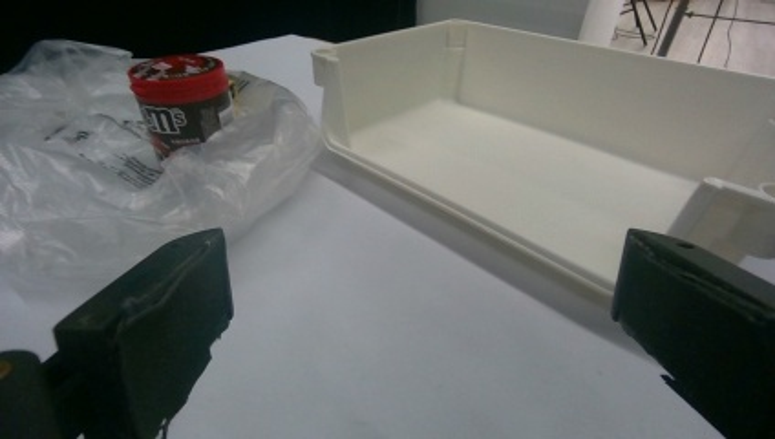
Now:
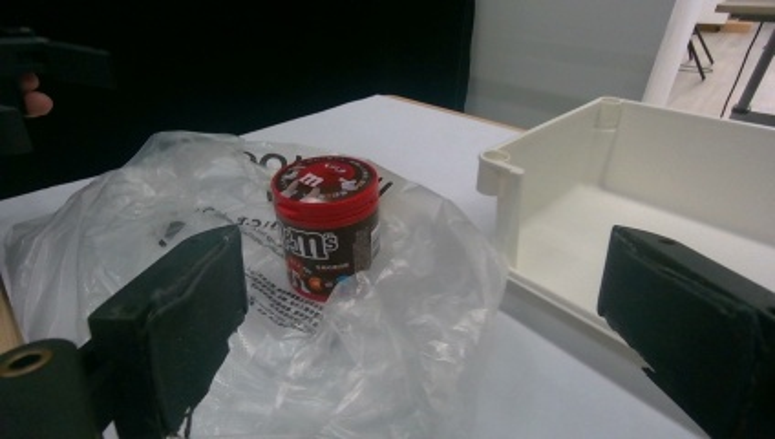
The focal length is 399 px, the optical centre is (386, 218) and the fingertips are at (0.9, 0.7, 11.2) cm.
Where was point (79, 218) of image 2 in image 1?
out of view
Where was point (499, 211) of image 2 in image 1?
[325, 95]
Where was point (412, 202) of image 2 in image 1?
[260, 93]
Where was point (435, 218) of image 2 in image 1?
[270, 101]
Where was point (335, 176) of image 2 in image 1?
[183, 64]
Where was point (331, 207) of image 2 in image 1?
[173, 84]
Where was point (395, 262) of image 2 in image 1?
[226, 129]
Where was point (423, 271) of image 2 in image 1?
[246, 134]
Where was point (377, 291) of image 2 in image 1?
[205, 148]
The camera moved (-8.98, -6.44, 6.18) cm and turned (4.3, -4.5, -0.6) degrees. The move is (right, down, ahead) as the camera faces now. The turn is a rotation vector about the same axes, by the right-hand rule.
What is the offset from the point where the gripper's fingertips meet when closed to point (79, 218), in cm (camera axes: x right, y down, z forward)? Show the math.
Match in image 1: out of view, so can't triangulate
Depth ~ 25.8 cm
Right of the camera ~ -20.1 cm
Down from the camera ~ 0.0 cm
Offset = (right, down, depth) - fingertips = (-20.1, 0.0, 25.8) - (0.9, 0.7, 11.2) = (-21.0, -0.7, 14.6) cm
Between the fingers? no
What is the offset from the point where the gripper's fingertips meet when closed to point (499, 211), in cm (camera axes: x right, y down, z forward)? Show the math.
Match in image 1: (325, 95)
Lens distortion: small
Without the rotation = (325, 95) rotated by (-4.3, 4.5, 0.6) degrees = (359, 128)
Shift in x = 359 - 499 = -140 px
Pixels from centre = 359 - 386 = -27 px
Depth = (focal length * move right - pixels from centre * move ahead) / shift = (399 * (-8.98) - (-27) * 6.18) / (-140) = (-3583.02 - (-166.86)) / (-140) = -3416.16 / (-140) = 24.4 cm
Right of the camera = (x - centre x) * depth / focal length = (499 - 386) * 24.4 / 399 = 6.9 cm
Down from the camera = (y - centre y) * depth / focal length = (211 - 218) * 24.4 / 399 = -0.4 cm
Offset = (right, down, depth) - fingertips = (6.9, -0.4, 24.4) - (0.9, 0.7, 11.2) = (6.0, -1.1, 13.2) cm
Between the fingers? no
